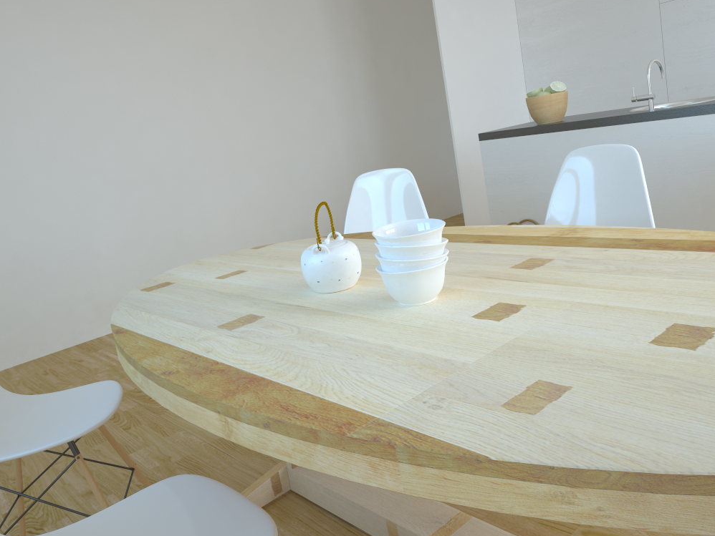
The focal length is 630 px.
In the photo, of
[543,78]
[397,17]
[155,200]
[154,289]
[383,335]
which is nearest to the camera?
[383,335]

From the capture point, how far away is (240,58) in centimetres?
486

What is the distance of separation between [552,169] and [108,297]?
3010 millimetres

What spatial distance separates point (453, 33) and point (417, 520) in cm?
366

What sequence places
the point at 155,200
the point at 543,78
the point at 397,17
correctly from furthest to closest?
the point at 397,17, the point at 543,78, the point at 155,200

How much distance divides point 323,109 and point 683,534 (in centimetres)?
446

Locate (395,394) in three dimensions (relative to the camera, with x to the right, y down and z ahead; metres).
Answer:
(0.05, 0.18, 0.91)

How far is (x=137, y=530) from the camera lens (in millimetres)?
1190

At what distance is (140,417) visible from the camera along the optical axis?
9.40 feet

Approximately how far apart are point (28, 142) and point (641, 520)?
4.17 metres

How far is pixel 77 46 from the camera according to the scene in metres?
4.07

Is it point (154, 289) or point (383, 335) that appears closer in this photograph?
point (383, 335)

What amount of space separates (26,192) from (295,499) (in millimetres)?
2946

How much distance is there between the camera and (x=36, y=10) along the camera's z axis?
12.8ft

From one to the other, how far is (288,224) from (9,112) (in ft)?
7.19

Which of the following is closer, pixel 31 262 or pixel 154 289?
pixel 154 289

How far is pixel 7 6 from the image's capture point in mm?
3794

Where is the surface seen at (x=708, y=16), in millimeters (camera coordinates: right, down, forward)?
(2235, -1602, 3941)

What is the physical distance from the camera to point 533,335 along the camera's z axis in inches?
40.9

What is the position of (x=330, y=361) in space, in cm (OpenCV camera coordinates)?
(-5, 16, 108)

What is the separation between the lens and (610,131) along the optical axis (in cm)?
279

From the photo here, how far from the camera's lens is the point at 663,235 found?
1.51m

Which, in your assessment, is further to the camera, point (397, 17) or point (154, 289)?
point (397, 17)
